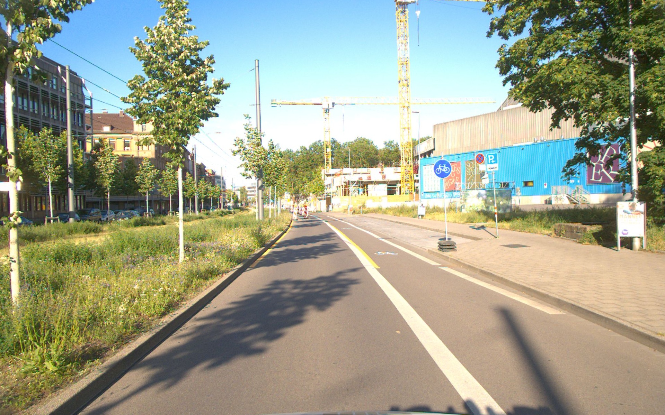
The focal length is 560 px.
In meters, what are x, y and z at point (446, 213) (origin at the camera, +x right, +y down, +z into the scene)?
(8.11, 0.65, 41.64)

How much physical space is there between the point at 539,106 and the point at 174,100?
44.4 ft

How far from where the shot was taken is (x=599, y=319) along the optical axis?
7.58 metres

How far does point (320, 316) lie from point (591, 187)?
67199 mm

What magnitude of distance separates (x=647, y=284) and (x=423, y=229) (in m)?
22.6

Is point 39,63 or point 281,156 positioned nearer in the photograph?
point 39,63

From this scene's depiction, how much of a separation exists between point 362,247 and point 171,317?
13.5 meters

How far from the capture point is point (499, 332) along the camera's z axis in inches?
267

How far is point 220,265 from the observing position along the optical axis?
12600mm

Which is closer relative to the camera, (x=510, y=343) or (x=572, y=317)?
(x=510, y=343)

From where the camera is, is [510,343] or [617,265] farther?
[617,265]

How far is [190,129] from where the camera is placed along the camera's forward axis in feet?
43.7

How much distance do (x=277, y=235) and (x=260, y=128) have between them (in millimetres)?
11095

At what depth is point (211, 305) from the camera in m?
8.54

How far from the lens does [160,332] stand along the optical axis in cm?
626

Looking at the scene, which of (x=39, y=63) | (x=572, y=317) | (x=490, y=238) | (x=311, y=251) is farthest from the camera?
(x=490, y=238)

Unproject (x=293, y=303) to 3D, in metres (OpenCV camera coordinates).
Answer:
(-0.69, 1.47, 8.70)

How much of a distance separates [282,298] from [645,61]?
12.3 meters

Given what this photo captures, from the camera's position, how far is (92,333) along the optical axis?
598 centimetres

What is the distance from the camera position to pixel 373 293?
9.68 m

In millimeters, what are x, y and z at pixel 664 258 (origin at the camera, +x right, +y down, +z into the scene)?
(7287, 1168, 12480)

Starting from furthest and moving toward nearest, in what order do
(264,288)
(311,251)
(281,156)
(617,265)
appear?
(281,156) → (311,251) → (617,265) → (264,288)

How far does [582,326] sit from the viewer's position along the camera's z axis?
714 cm
